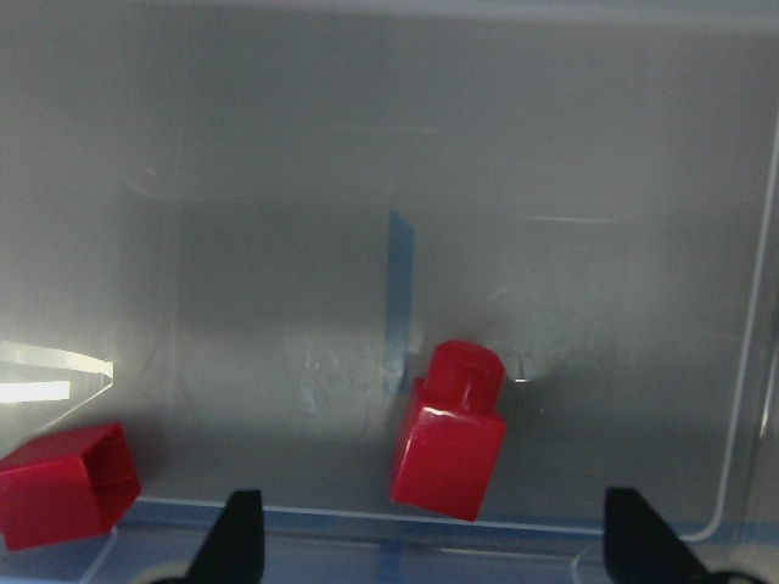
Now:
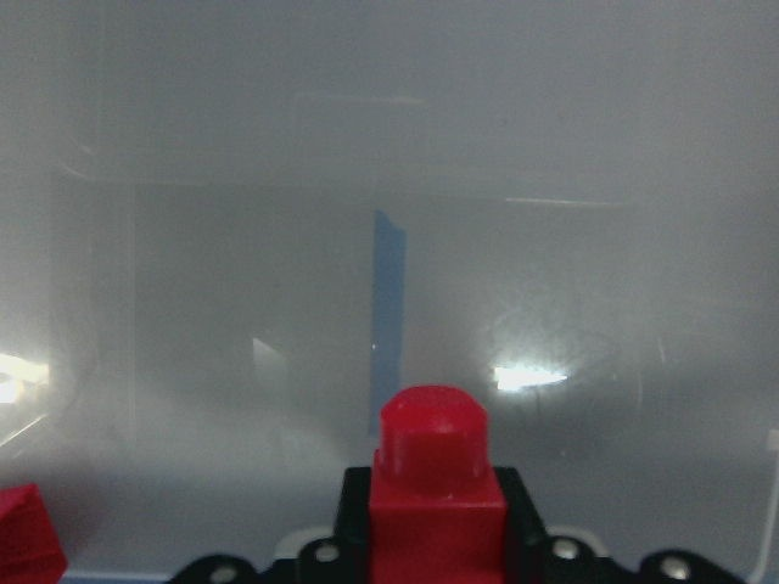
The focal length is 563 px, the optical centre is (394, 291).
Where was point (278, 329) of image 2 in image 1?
[311, 303]
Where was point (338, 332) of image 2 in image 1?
[360, 307]
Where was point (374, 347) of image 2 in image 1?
[388, 320]
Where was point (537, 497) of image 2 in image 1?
[521, 448]
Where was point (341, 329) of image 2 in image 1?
[362, 304]
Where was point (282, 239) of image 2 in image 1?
[317, 232]
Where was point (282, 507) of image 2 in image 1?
[312, 449]
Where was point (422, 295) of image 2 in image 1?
[427, 278]
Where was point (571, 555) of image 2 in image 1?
on the gripper
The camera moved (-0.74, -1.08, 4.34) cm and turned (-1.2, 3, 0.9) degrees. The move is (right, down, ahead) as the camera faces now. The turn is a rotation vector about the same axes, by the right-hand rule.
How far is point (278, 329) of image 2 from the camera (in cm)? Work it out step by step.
Match in image 1: (311, 303)
Lens distortion: small
Without the rotation = (311, 303) rotated by (1.2, -3, -0.9) degrees = (281, 293)
Shift in y = 293 − 329 = -36 px
Pixels from centre = 293 − 291 = 2 px
Depth = (focal length × move down − pixels from centre × move ahead) / shift = (563 × (-1.08) − 2 × 4.34) / (-36) = (-608.04 − 8.68) / (-36) = -616.72 / (-36) = 17.1 cm
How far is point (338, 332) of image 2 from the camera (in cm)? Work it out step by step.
Match in image 1: (360, 307)
Lens distortion: small
Without the rotation = (360, 307) rotated by (1.2, -3, -0.9) degrees = (330, 296)
Shift in y = 296 − 332 = -36 px
Pixels from centre = 296 − 291 = 5 px
Depth = (focal length × move down − pixels from centre × move ahead) / shift = (563 × (-1.08) − 5 × 4.34) / (-36) = (-608.04 − 21.7) / (-36) = -629.74 / (-36) = 17.5 cm
